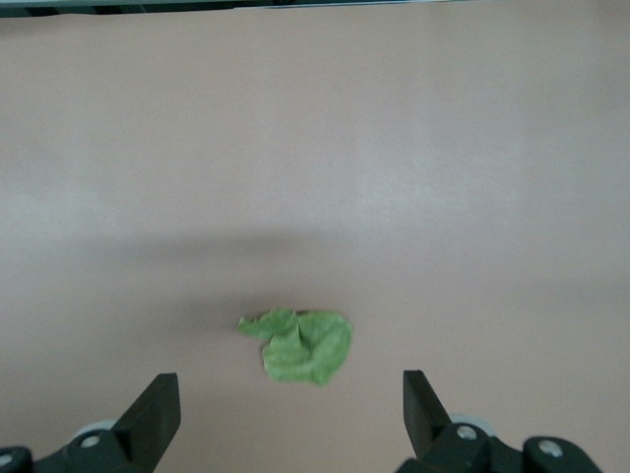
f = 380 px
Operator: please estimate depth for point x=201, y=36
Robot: 0.449 meters.
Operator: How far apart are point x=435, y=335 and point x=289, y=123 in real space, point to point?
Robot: 0.310 meters.
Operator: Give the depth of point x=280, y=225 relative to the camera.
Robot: 0.460 meters.
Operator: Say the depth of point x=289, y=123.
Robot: 0.452 meters.
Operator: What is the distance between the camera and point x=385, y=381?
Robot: 0.468 meters.
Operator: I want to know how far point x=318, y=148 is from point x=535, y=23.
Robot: 0.289 meters.
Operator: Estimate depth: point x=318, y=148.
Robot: 0.453 meters.
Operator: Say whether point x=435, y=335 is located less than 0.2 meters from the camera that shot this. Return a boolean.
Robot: False
